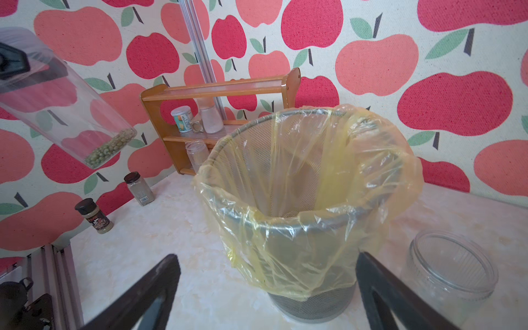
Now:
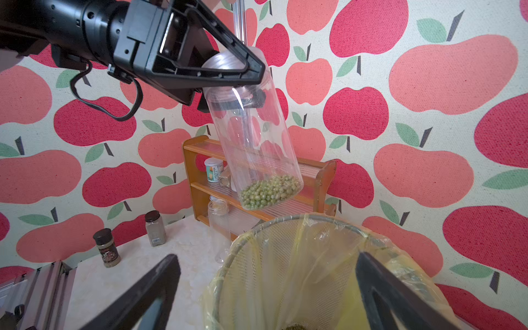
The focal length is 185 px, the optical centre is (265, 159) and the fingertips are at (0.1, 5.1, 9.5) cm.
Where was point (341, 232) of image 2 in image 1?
[310, 118]
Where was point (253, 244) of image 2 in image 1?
[233, 145]
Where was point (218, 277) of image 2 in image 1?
[205, 165]
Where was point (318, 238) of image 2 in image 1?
[291, 132]
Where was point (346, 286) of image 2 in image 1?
[321, 166]
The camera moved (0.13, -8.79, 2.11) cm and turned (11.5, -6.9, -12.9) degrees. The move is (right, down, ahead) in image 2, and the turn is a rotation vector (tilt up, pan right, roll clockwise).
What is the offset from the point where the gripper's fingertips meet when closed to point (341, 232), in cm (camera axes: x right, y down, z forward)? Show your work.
In image 1: (310, 118)
Lens distortion: small, but non-square pixels can throw off triangulation
Depth by eye ≈ 28.8 cm
Right of the camera ≈ 12.0 cm
Down from the camera ≈ 10.7 cm
From the fingertips = (right, down, depth) - fingertips = (12.0, 10.7, 28.8) - (0.1, 5.1, 9.5) = (11.9, 5.6, 19.3) cm
Would closing now pinch that exact spot? no
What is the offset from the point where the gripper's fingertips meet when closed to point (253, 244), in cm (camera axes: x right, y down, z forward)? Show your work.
In image 1: (233, 145)
Lens distortion: small, but non-square pixels can throw off triangulation
Depth by eye ≈ 28.0 cm
Right of the camera ≈ -1.8 cm
Down from the camera ≈ 12.0 cm
From the fingertips = (right, down, depth) - fingertips = (-1.8, 12.0, 28.0) - (0.1, 5.1, 9.5) = (-1.9, 6.9, 18.5) cm
Would closing now pinch that exact spot? no
